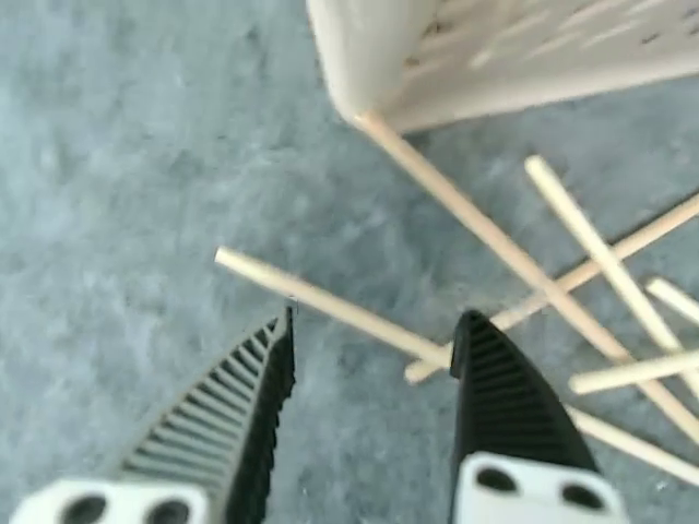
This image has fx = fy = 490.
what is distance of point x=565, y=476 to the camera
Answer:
77 millimetres
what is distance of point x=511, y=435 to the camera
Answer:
88 millimetres
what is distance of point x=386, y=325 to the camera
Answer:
154 millimetres
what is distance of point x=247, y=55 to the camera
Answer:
157 millimetres
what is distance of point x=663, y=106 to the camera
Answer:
166 millimetres
